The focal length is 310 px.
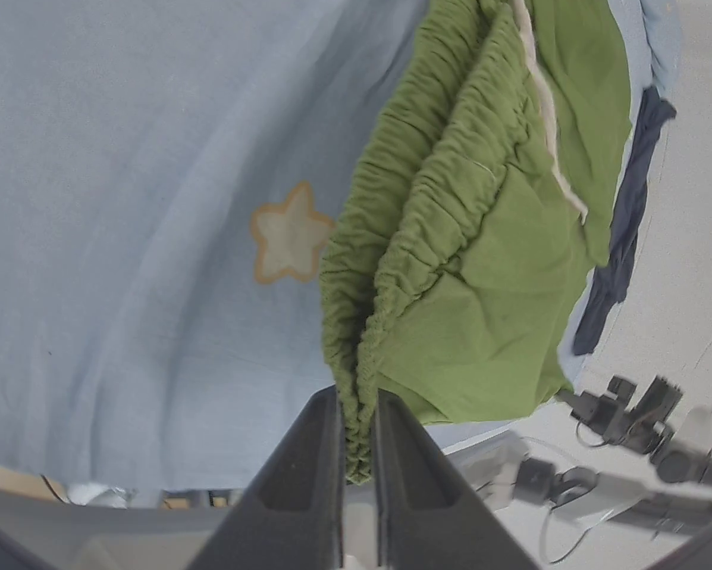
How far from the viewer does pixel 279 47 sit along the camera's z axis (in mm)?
75

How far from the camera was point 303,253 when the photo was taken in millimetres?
114

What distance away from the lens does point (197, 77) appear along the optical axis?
0.222 feet

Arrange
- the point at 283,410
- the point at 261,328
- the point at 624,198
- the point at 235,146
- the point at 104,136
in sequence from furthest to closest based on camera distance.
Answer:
the point at 624,198
the point at 283,410
the point at 261,328
the point at 235,146
the point at 104,136

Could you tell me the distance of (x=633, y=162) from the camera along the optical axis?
17.61 inches

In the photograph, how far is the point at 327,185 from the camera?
0.108 meters

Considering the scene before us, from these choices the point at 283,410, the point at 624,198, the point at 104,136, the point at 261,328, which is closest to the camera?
the point at 104,136

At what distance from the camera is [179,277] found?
89 mm

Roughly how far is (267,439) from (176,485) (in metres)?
0.050

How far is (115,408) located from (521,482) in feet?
1.982

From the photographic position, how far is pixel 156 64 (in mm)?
60

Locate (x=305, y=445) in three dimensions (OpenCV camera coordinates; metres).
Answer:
(-0.012, 0.039, 0.071)

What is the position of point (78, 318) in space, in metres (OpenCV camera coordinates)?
(-0.083, 0.014, 0.074)

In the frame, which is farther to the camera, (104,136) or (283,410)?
(283,410)

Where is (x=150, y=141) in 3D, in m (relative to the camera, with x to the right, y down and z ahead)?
(-0.057, -0.037, 0.069)

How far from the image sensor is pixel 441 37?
3.51 inches

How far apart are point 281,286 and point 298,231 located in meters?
0.022

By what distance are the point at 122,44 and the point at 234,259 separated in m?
0.073

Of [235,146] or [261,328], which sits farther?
[261,328]

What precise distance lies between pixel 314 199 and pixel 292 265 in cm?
2.6

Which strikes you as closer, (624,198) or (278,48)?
(278,48)

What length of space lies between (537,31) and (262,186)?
0.159 m

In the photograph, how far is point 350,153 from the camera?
4.25 inches
